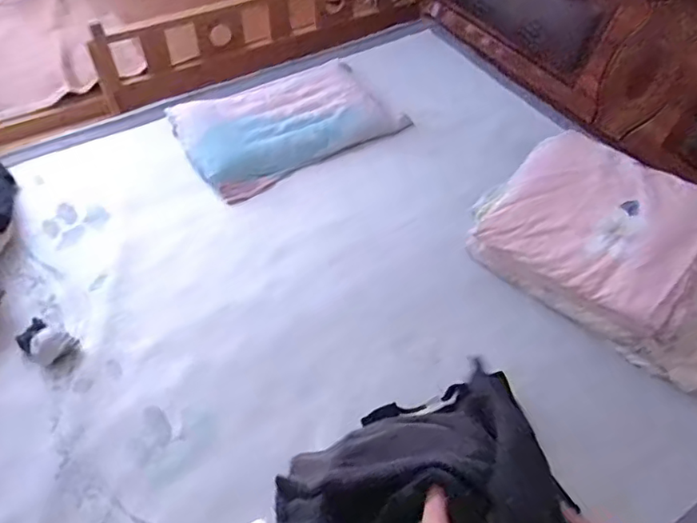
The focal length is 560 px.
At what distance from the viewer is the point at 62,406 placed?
3.745 ft

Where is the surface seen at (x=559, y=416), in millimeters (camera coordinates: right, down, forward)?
(512, 375, 1360)

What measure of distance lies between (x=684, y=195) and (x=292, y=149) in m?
1.007

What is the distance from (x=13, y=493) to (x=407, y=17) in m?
2.176

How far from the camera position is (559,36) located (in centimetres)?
185.4

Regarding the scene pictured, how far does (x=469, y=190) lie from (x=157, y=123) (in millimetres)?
984

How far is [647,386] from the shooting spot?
1247mm

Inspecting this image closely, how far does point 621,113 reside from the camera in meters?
1.805

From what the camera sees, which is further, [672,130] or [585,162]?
[672,130]

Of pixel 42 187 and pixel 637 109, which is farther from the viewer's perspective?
pixel 637 109

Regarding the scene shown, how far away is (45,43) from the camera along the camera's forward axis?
6.458 ft

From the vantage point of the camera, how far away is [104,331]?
1257 mm

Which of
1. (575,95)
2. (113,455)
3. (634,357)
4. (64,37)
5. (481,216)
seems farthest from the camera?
(64,37)

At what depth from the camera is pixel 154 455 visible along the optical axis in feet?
3.526

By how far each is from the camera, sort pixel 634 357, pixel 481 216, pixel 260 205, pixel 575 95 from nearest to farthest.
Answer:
pixel 634 357 < pixel 481 216 < pixel 260 205 < pixel 575 95

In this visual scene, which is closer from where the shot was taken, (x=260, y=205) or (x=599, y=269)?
(x=599, y=269)

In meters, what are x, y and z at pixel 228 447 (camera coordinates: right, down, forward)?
(-0.240, 0.371, 1.122)

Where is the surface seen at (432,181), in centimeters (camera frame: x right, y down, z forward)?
(25.6, -24.4, 170.7)

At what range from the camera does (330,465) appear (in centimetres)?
54.5

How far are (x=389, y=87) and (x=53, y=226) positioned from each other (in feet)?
3.864

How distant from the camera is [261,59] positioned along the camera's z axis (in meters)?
2.124

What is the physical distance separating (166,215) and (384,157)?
26.22 inches

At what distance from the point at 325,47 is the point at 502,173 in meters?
0.897
